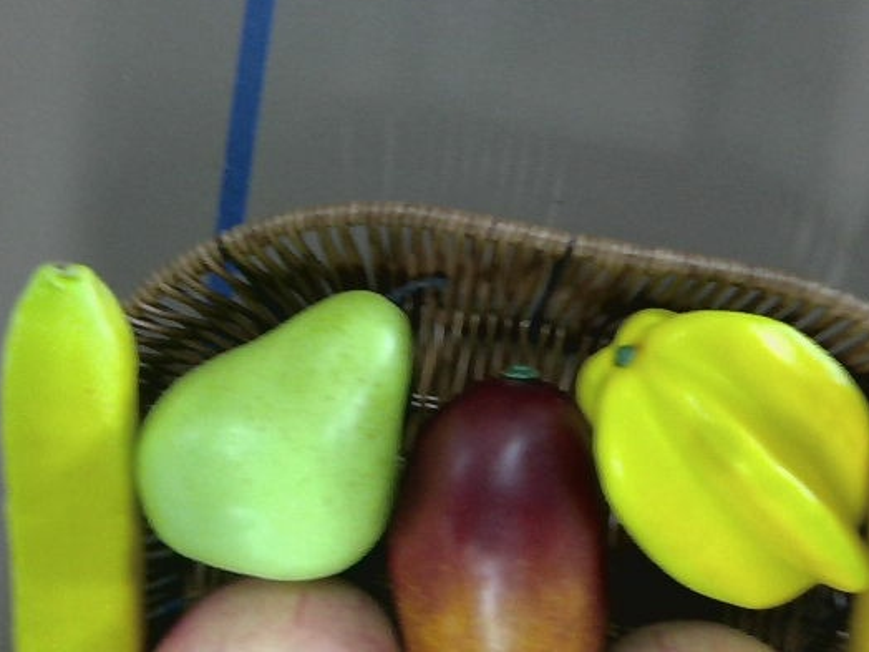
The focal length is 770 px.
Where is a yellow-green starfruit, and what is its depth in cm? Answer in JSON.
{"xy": [733, 432], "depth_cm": 18.3}
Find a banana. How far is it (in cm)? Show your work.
Position in the image: (70, 360)
Edges: (4, 460), (132, 456)
Span in pixels = √((132 − 4)² + (460 − 456)²) = 128 px
Actual span ≈ 3.3 cm
Distance = focal length × actual span / span in pixels = 770 × 3.3 / 128 = 19.9 cm
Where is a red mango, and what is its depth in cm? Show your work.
Position in the image: (495, 548)
Edges: (395, 510), (604, 510)
Span in pixels = 604 − 395 = 209 px
Actual span ≈ 5.9 cm
Distance = focal length × actual span / span in pixels = 770 × 5.9 / 209 = 21.7 cm
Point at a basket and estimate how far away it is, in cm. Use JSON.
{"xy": [498, 294], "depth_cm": 24.5}
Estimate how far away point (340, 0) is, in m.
0.258
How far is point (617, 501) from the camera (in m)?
0.202
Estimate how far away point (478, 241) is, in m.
0.219
